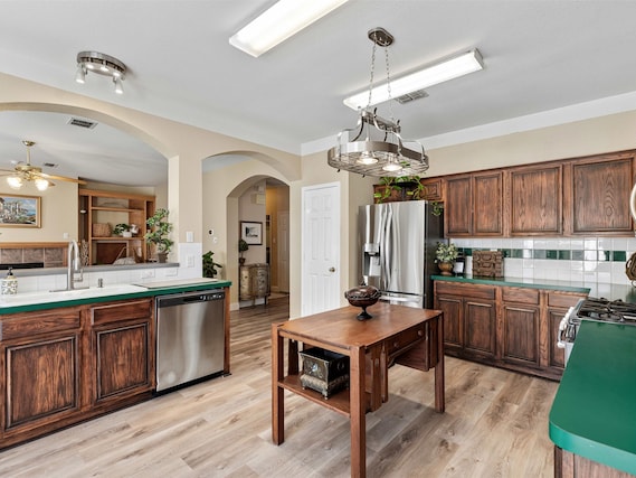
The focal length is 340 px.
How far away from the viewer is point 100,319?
2.54 meters

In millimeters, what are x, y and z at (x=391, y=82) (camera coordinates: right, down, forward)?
(604, -1273, 2702)

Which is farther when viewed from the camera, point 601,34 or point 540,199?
point 540,199

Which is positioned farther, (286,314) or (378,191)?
(286,314)

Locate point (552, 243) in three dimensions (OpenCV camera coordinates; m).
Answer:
(2.54, 0.05, 3.52)

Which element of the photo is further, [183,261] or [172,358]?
[183,261]

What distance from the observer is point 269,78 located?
2854mm

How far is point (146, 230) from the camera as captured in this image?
8.32 meters

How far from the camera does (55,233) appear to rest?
22.7 ft

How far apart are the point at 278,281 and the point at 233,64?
21.0 ft

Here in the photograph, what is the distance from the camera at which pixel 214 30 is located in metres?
2.22

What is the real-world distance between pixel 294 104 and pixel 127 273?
2279mm

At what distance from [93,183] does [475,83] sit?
26.2 feet

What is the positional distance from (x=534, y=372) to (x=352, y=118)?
3.19 m

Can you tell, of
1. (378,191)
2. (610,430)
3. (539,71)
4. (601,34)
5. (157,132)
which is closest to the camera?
(610,430)

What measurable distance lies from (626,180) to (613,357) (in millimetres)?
2658

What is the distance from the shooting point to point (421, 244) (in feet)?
12.3

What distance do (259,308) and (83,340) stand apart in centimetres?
405

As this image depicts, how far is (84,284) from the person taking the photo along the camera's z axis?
2.94 meters

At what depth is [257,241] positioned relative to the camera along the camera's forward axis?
22.9ft

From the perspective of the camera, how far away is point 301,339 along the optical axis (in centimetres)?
204

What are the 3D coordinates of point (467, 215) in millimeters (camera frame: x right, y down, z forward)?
(1763, -277, 3866)

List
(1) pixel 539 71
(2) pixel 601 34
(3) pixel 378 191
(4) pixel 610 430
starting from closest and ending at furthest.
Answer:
(4) pixel 610 430 < (2) pixel 601 34 < (1) pixel 539 71 < (3) pixel 378 191
